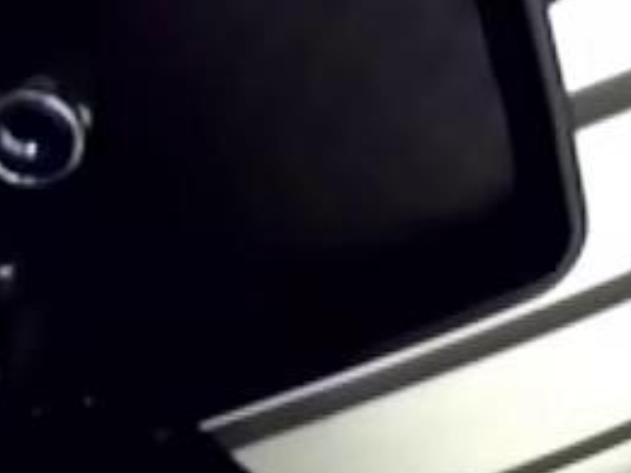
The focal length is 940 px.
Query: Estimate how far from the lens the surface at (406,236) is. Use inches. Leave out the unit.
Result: 7.2
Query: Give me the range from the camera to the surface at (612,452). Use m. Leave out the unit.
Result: 0.243
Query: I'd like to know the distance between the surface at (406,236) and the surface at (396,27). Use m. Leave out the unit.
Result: 0.043
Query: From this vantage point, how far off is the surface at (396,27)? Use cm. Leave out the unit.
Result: 16.1
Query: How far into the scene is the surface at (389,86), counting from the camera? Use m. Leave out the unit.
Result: 0.167
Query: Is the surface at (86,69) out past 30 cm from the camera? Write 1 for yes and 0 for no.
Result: 0
